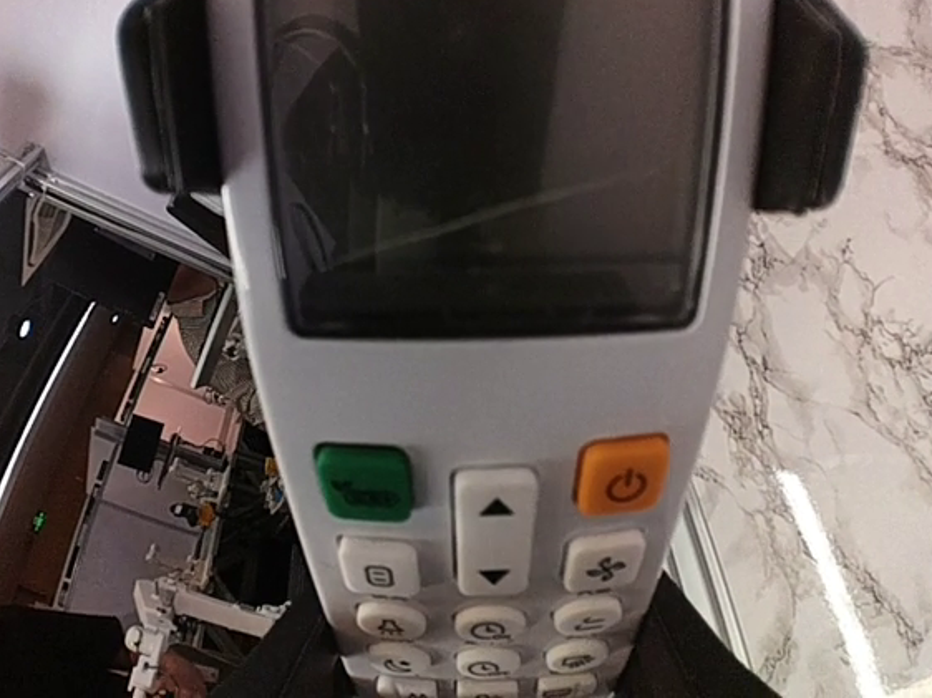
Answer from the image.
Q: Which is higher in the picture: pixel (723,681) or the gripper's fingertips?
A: The gripper's fingertips
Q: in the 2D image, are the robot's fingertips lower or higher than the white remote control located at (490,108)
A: Lower
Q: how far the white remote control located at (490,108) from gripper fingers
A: Around 8.2 cm
